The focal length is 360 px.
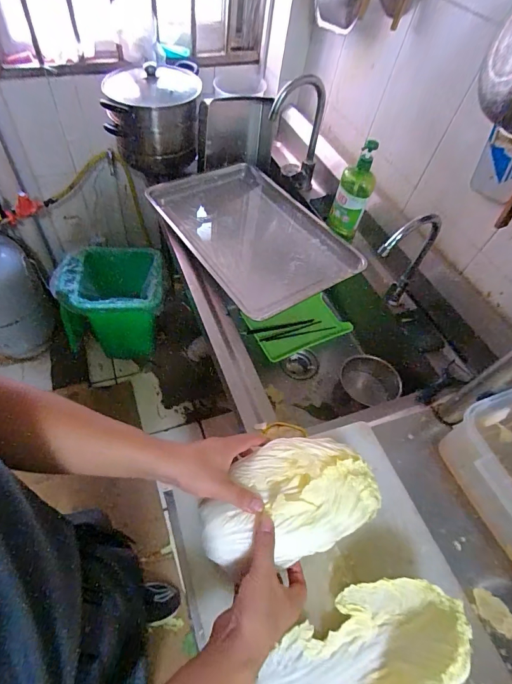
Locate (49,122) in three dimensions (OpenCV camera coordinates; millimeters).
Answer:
(-777, -819, 1297)

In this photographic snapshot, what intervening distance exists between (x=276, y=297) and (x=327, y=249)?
9.27 inches

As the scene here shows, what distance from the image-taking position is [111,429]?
41.8cm

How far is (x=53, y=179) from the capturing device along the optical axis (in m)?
1.40

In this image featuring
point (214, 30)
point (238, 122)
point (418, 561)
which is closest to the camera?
point (418, 561)

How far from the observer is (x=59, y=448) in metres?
0.39

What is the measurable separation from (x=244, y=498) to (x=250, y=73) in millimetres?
1435

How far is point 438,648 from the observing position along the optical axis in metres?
0.44

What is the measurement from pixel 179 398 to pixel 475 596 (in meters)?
1.32

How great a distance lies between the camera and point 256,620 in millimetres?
359

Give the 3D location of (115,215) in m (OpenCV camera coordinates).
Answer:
(-0.668, -0.593, 1.655)

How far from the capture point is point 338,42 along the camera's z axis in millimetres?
1060

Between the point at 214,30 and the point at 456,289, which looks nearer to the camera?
the point at 456,289

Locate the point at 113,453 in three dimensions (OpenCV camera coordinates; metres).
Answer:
(-0.169, 0.132, 0.410)

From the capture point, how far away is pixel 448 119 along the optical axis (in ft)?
2.92

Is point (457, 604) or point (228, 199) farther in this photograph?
point (228, 199)

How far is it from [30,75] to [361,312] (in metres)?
1.38

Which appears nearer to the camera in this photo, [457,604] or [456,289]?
[457,604]

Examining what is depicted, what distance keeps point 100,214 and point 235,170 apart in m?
0.78

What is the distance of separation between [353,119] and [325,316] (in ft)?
2.03

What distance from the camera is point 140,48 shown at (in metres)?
1.25

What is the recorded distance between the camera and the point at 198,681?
1.032 ft

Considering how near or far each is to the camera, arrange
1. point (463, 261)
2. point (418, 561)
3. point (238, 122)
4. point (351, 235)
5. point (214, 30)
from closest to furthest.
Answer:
point (418, 561) < point (463, 261) < point (351, 235) < point (238, 122) < point (214, 30)
